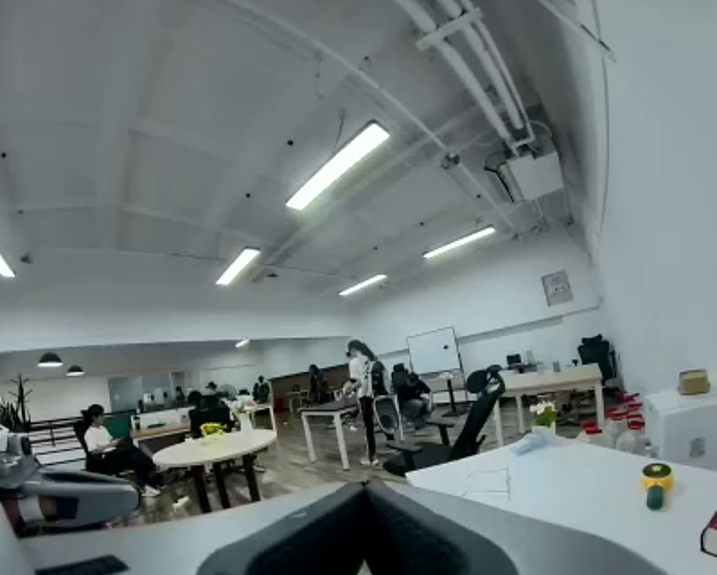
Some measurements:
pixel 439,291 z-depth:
6.1 m
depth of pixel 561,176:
2.8 m
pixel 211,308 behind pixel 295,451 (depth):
1.4 m
